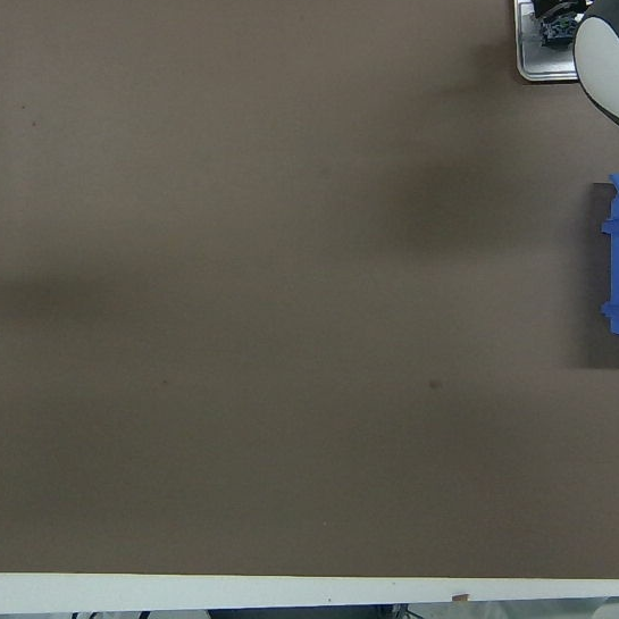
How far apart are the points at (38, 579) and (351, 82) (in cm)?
62.9
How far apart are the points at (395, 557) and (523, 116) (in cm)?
49.3
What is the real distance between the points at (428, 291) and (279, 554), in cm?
31.9
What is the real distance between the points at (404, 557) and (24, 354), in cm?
45.8
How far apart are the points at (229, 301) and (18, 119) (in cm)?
30.7
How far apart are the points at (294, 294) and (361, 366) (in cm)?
10.6
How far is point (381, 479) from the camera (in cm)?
82.9
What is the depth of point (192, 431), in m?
0.836
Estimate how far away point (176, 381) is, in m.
0.837
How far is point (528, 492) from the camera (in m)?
0.825
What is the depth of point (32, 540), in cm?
81.8
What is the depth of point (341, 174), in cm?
85.4
